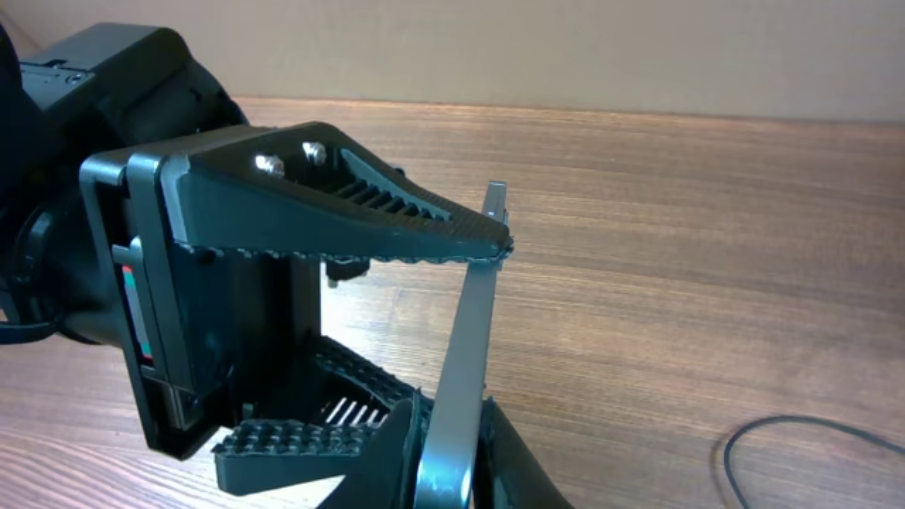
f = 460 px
From where the fingers are now, what move reaches the phone near [474, 311]? Give all three directions. In mm, please. Use a full sentence.

The gripper-frame move from the fingertips to the phone near [474, 311] is 6 millimetres right, 18 millimetres up and 14 millimetres forward.

